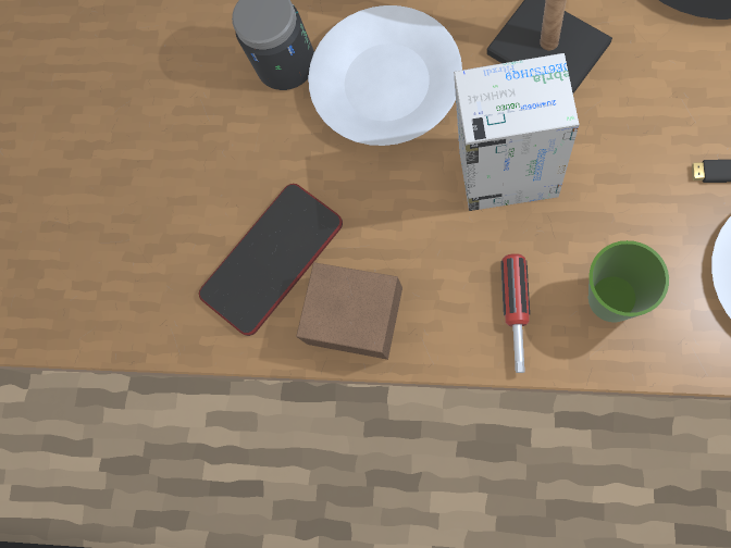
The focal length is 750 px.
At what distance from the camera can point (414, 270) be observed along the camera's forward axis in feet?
2.465

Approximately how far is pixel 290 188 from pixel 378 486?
963 millimetres

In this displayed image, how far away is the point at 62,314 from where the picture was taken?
2.612 ft

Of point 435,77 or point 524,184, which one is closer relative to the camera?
point 524,184

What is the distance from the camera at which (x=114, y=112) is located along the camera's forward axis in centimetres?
84.7

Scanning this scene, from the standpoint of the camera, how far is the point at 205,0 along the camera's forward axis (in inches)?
34.12

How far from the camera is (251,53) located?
0.753m

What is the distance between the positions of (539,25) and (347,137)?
0.767 feet

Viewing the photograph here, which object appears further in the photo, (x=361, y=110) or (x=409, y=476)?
(x=409, y=476)

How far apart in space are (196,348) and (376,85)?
0.333 m

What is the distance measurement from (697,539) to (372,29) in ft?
3.972

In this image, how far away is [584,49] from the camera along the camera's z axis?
0.767 meters

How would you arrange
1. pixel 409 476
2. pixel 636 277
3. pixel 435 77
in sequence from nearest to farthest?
pixel 636 277 < pixel 435 77 < pixel 409 476

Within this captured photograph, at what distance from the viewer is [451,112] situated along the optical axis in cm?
78.8

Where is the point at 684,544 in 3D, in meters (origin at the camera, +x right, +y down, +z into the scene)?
(0.632, 0.536, 1.461)

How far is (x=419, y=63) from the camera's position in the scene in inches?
31.60

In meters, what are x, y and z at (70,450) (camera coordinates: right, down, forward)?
(-0.652, 0.391, 1.699)
